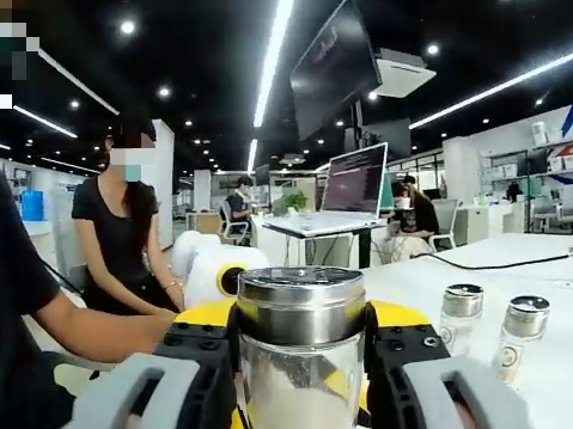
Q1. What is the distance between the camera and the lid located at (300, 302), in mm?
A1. I'd say 84 mm.

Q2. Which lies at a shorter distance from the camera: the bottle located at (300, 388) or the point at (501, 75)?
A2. That's the bottle located at (300, 388).

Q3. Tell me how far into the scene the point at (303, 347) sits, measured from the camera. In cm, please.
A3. It's roughly 8.3 cm from the lens.

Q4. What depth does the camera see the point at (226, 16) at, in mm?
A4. 2090 mm from the camera.

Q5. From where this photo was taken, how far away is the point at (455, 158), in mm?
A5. Somewhere near 4699 mm.

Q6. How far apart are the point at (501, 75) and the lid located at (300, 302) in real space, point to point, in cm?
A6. Estimated: 478.4 cm.

